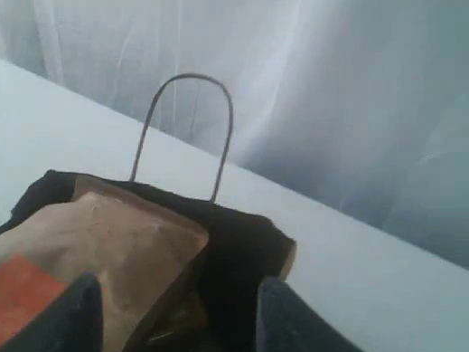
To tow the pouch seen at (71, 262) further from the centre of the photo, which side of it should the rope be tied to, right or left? left
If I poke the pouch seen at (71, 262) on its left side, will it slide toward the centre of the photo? yes
